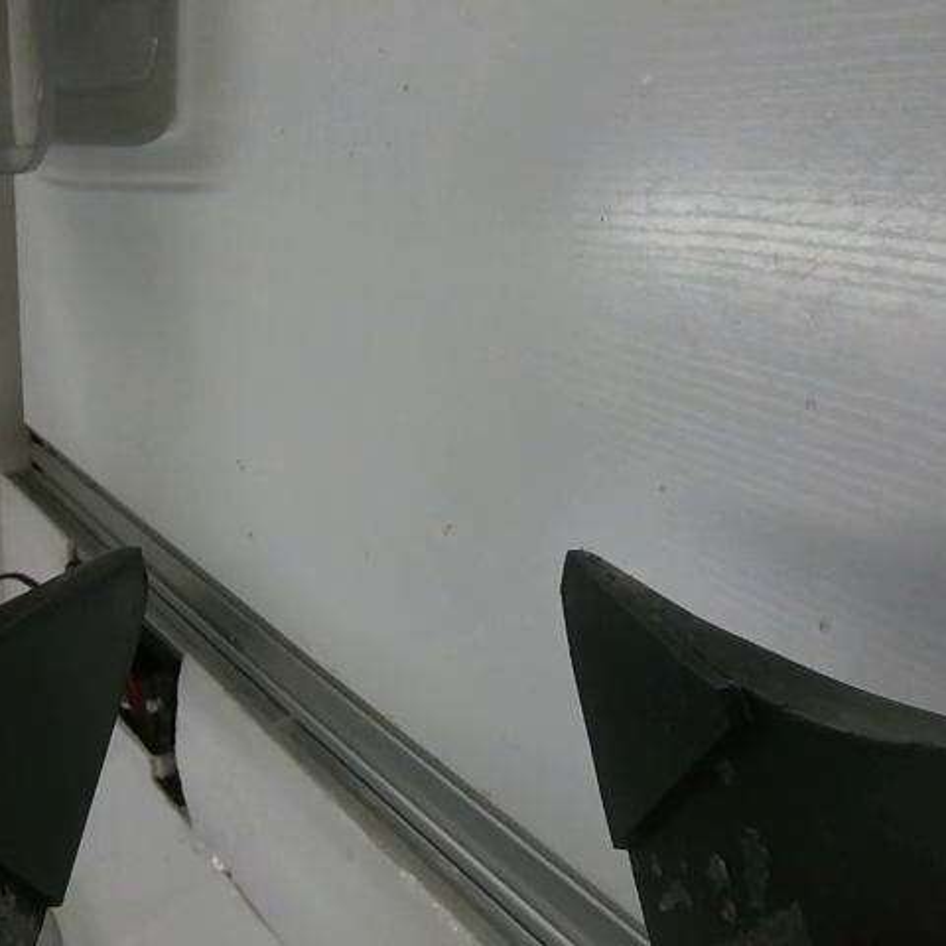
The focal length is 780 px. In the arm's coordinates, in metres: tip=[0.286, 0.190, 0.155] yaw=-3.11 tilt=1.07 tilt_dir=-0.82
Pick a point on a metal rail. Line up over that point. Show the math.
Metal rail: pixel (527, 895)
Where the gripper would land: (707, 488)
Gap right in the image ≈ -0.071 m
Gap up in the image ≈ -0.187 m
Image right, in the arm's axes = (cos(yaw), sin(yaw)) = (cos(-3.11), sin(-3.11)) = (-1.000, -0.032)
Image up, in the arm's axes = (-sin(yaw), cos(yaw)) = (0.032, -1.000)
Move = gap right · image right + gap up · image up = -0.071 · (-1.000, -0.032) + (-0.187) · (0.032, -1.000) = (0.065, 0.189) m
Target = tip + move = (0.286, 0.190) + (0.065, 0.189) = (0.351, 0.379) m
Distance to move = √(0.065² + 0.189²) = 0.200 m
Lined up already (within 0.02 m)? 0.200 ≥ 0.02, so no
